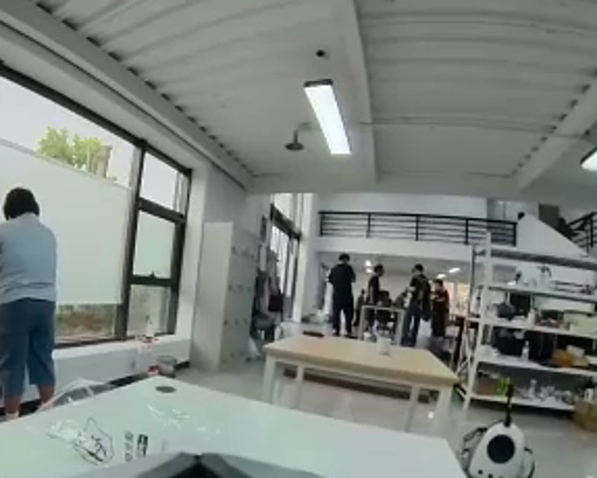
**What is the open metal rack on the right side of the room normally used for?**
It is used for storing items on its shelves.

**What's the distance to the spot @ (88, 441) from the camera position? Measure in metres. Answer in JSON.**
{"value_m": 0.37}

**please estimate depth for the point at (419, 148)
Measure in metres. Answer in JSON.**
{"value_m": 3.82}

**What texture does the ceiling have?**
The ceiling has a ridged, corrugated look.

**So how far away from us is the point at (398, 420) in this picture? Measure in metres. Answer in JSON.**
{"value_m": 2.82}

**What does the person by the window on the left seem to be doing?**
Standing and facing the window side

